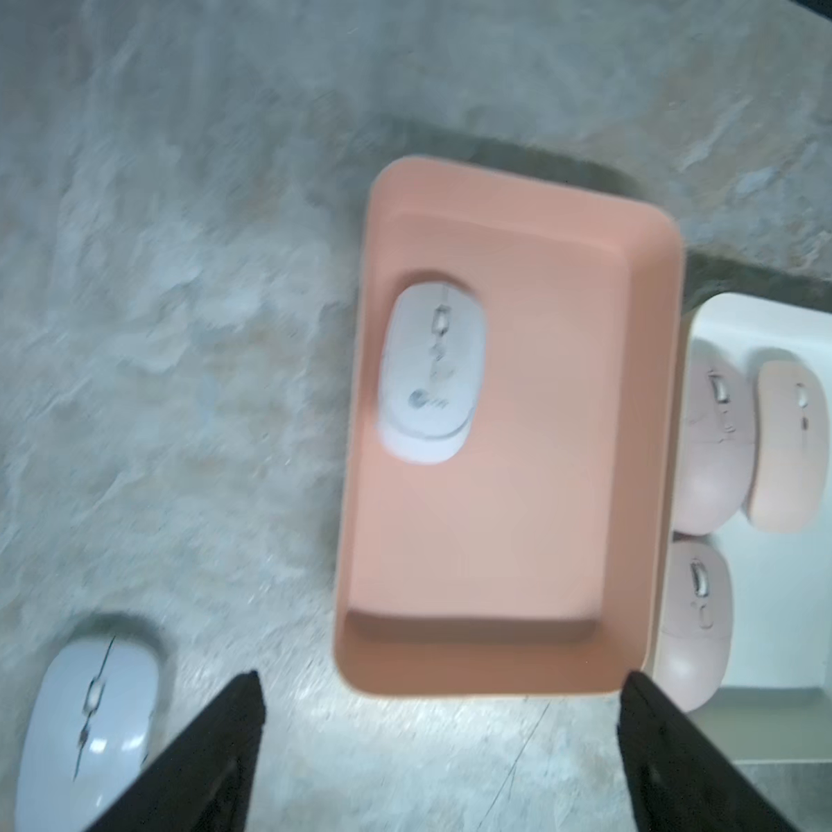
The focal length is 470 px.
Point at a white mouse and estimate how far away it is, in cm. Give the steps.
Location: (430, 376)
Opposite edges: (420, 463), (443, 282)
Size in pixels = √((443 − 420)² + (463 − 282)²) = 182 px
Real size ≈ 10.0 cm
Depth = focal length × real size ÷ size in pixels = 470 × 10.0 ÷ 182 = 25.8 cm
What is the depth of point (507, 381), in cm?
29.7
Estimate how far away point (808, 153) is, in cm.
33.8
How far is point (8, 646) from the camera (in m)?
0.250
